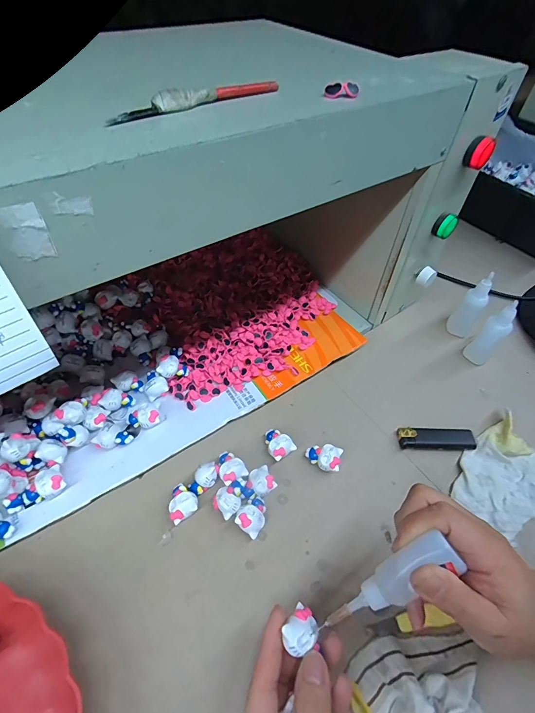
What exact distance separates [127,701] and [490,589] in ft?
0.843

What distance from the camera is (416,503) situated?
240 millimetres

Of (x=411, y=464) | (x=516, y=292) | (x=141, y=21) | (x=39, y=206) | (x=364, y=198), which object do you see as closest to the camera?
(x=39, y=206)

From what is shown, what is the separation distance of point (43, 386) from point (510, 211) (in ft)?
2.297

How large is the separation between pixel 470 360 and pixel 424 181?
251 millimetres

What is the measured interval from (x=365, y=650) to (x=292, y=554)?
0.274 feet

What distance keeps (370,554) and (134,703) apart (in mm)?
209

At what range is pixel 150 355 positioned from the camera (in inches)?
16.72

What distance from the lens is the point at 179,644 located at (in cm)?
27.1

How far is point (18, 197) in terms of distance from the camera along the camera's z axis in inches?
6.04

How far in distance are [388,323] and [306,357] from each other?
14.8 cm

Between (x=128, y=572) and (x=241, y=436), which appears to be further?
(x=241, y=436)

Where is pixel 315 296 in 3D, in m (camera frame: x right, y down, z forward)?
(0.069, -0.085, 0.507)

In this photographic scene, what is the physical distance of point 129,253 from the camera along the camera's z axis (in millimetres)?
202

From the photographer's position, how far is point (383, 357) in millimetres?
478

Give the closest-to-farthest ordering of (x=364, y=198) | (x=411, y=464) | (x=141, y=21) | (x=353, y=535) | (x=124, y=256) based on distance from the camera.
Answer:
(x=124, y=256), (x=353, y=535), (x=411, y=464), (x=364, y=198), (x=141, y=21)

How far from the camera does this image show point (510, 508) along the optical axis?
344 mm

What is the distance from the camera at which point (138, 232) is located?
198mm

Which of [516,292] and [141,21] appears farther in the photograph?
[141,21]

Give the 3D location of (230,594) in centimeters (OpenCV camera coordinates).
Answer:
(-3.0, 19.5, 29.3)

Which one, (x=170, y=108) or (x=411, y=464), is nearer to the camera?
(x=170, y=108)

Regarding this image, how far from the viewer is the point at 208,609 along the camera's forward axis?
0.284 m

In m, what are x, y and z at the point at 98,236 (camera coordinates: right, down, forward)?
(-0.088, -0.063, 0.186)
